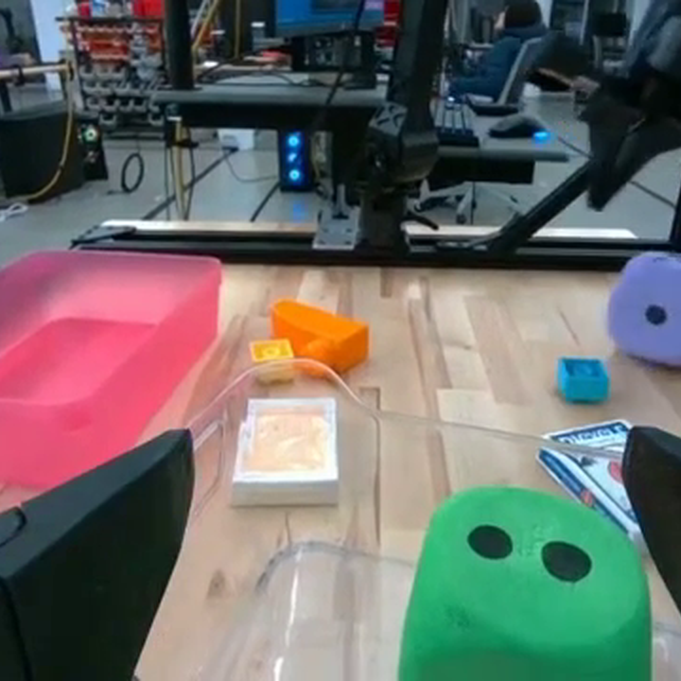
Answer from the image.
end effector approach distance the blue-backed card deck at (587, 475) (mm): 220
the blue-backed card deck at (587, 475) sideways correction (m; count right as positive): 0.12
